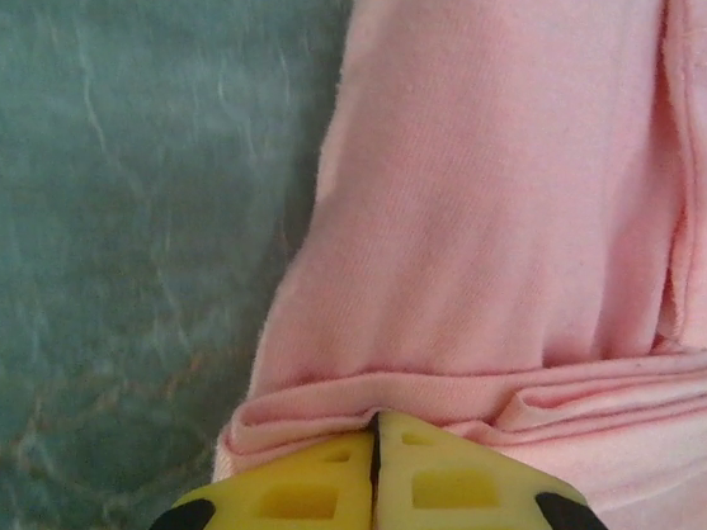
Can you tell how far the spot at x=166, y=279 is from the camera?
8.3 centimetres

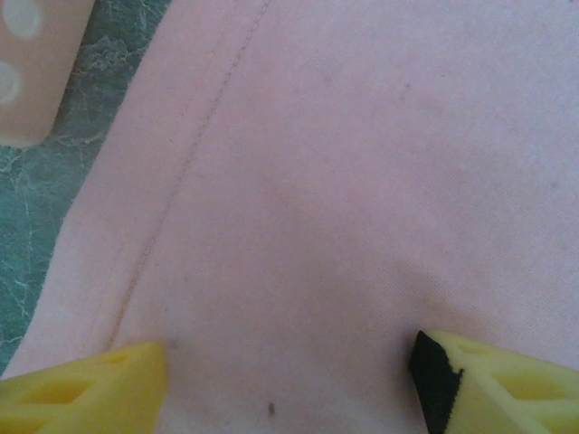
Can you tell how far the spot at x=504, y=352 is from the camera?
7.6 centimetres

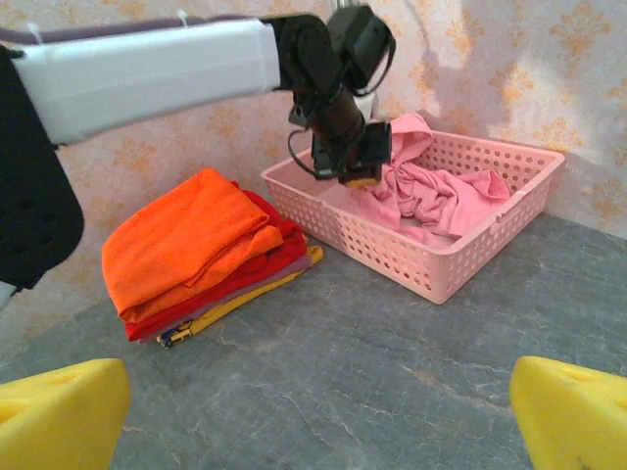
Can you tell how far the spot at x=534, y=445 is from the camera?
8.5 centimetres

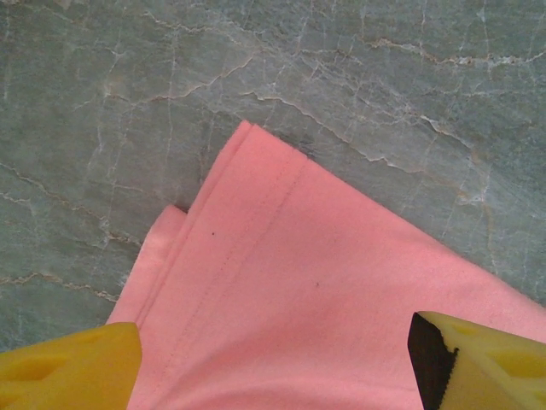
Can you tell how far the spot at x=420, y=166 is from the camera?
13.2 centimetres

